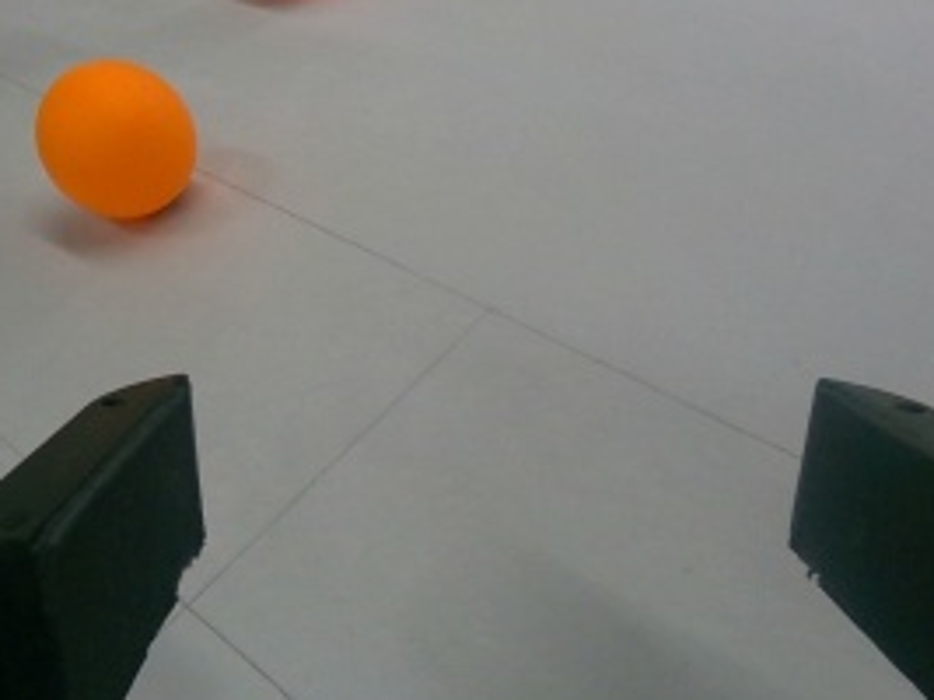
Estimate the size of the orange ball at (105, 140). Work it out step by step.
Real size ≈ 3.8 cm
Edges: (36, 140), (194, 140)
Size in pixels = 194 - 36 = 158 px
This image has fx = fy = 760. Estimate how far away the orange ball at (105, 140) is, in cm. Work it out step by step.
Distance = focal length * real size / size in pixels = 760 * 3.8 / 158 = 18.3 cm
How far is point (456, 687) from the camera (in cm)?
12.4
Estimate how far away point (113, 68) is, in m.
0.193
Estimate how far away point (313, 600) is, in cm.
13.6
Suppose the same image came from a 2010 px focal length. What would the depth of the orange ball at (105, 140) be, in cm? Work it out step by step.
Distance = focal length * real size / size in pixels = 2010 * 3.8 / 158 = 48.3 cm
